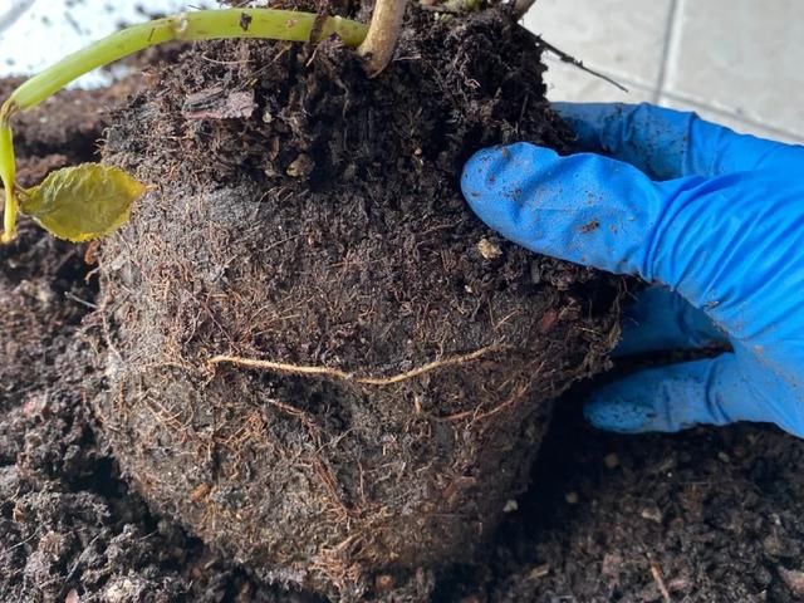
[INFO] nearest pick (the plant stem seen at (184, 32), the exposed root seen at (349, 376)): The plant stem
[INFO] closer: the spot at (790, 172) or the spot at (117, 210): The spot at (117, 210)
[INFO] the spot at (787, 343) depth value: 0.341 meters
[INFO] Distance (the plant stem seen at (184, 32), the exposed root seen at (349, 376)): 0.101 meters
